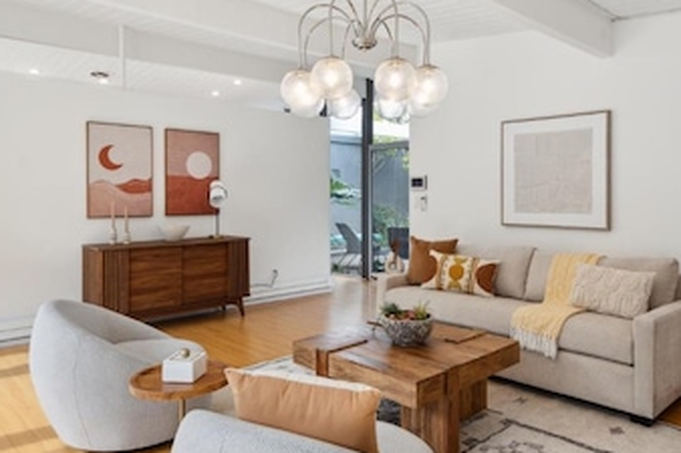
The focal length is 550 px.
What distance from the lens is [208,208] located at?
6.65 meters

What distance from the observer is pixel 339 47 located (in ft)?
16.2

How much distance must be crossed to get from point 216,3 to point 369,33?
168 centimetres

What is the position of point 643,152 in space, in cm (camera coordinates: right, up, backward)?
(235, 59, -417)

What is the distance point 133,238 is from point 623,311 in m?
4.79

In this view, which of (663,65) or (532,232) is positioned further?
(532,232)

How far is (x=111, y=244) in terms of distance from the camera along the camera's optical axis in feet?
18.4

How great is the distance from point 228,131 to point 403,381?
4.75m

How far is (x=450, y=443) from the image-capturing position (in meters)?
2.88

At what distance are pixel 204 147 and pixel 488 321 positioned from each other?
3975 millimetres

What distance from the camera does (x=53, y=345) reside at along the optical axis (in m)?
3.03

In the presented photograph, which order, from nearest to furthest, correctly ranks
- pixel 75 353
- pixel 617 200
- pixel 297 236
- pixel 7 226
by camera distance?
pixel 75 353
pixel 617 200
pixel 7 226
pixel 297 236

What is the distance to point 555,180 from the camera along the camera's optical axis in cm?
466

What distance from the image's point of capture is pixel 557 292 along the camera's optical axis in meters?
4.14

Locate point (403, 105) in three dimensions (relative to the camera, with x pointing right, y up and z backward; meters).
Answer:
(0.34, 0.65, -2.89)

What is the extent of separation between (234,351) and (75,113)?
2.87 meters

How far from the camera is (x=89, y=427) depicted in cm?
300

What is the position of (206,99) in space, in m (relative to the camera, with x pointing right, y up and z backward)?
(-1.56, 1.51, -6.49)

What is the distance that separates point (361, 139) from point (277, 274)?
2487 millimetres

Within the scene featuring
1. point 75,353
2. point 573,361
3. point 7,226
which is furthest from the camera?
point 7,226

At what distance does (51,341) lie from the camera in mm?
3049

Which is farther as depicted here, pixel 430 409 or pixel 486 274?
pixel 486 274
